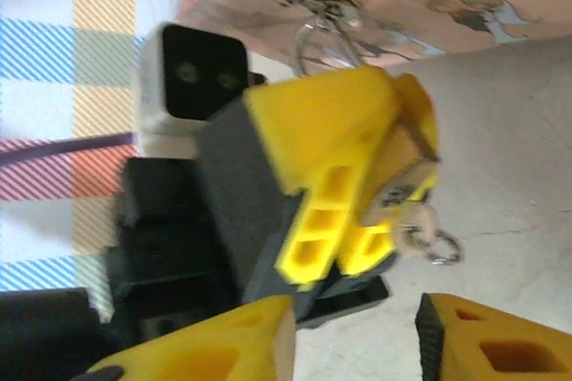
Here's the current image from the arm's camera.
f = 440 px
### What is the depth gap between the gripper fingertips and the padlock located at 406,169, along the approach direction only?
3 cm along the approach axis.

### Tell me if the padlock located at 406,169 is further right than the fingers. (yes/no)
yes

